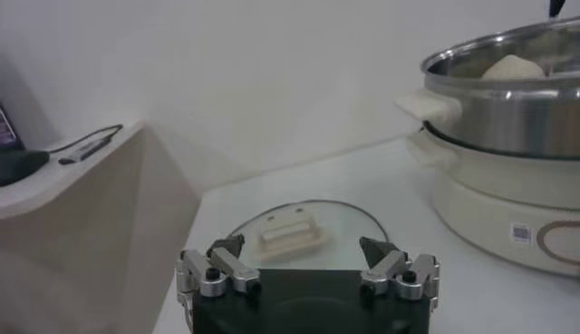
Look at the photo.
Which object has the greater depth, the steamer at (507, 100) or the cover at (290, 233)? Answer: the cover
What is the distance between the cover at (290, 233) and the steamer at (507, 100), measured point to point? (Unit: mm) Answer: 302mm
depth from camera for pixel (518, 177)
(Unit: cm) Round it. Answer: 29cm
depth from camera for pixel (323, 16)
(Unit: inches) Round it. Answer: 24in
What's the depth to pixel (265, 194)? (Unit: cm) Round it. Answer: 64cm
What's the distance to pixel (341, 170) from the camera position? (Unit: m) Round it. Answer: 0.65m
